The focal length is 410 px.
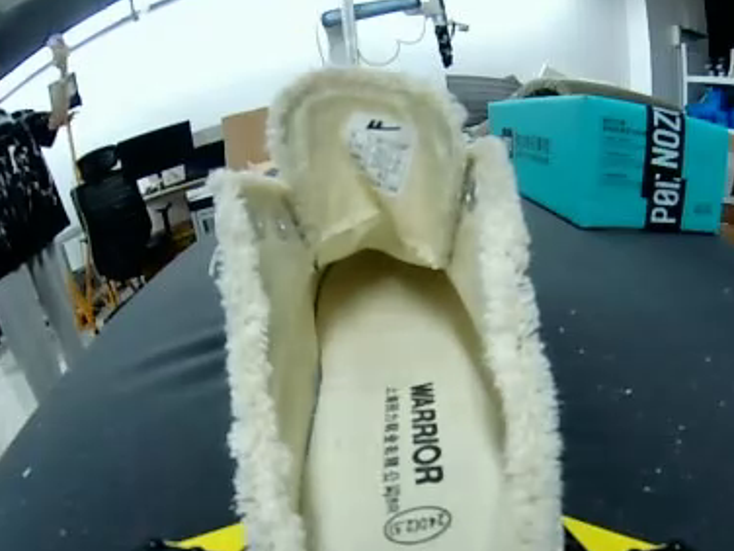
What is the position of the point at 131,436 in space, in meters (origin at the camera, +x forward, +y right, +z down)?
(0.169, -0.120, 0.072)

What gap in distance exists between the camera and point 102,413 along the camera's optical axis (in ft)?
0.629

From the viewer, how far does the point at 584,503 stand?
0.104 m

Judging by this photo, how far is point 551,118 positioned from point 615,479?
42.8 cm

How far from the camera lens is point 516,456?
0.222 feet

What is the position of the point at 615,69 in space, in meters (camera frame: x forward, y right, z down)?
(2.866, 2.092, -2.010)

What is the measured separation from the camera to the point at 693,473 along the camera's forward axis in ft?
0.333

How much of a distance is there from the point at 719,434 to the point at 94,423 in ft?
1.026

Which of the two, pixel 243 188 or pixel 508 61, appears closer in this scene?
pixel 243 188

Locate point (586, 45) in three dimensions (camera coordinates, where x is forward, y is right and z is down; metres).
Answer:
(2.828, 1.783, -2.151)

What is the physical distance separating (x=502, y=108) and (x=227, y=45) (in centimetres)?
303.9

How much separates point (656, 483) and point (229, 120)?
74.07 inches

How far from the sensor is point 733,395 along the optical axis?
13.4cm

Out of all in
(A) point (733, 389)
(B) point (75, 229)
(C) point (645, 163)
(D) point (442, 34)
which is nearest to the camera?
(A) point (733, 389)

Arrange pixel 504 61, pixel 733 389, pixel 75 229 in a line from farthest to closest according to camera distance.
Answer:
pixel 504 61 > pixel 75 229 > pixel 733 389

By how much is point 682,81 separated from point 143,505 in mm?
4349

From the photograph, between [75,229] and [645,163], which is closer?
[645,163]

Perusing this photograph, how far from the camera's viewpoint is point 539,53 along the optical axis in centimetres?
288.5

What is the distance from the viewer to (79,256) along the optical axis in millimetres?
2980

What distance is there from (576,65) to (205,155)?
3.096 m

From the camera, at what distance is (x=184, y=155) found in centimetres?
288.9

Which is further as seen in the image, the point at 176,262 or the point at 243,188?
the point at 176,262

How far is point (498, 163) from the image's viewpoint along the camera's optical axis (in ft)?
0.363
